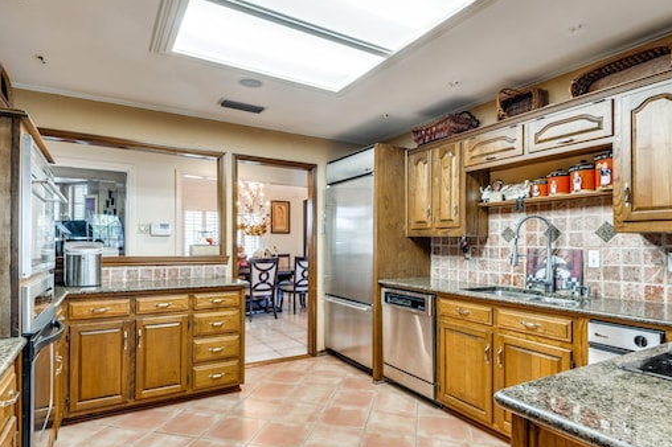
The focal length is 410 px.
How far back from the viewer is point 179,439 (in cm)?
246

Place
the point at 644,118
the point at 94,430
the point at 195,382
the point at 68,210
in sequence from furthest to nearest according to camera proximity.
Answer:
1. the point at 68,210
2. the point at 195,382
3. the point at 94,430
4. the point at 644,118

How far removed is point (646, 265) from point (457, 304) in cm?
109

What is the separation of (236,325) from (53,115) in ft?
7.02

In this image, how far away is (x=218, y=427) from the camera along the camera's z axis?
2.63 meters

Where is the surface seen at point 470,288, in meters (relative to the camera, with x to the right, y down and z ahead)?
(1.00, 0.49, 3.02)

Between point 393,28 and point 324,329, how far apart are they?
3070 mm

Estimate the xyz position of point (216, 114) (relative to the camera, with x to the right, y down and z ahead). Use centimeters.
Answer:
(-106, -97, 367)

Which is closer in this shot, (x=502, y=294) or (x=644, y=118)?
(x=644, y=118)

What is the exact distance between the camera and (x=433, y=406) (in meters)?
2.96

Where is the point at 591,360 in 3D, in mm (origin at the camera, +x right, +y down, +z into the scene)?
(1269, 680, 2012)

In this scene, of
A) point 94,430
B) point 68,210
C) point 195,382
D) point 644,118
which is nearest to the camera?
point 644,118

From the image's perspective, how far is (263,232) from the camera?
25.7 feet

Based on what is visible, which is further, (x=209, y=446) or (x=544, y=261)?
(x=544, y=261)

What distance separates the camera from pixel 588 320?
2.05 m

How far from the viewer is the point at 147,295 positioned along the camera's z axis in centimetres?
292

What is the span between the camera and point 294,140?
4262 millimetres

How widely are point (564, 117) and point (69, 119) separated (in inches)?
139

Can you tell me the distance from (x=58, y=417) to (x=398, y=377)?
7.73ft

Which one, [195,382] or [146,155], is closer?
[195,382]

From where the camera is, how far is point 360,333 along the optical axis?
12.3 ft

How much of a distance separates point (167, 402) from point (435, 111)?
3182mm

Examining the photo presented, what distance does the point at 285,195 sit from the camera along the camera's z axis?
348 inches
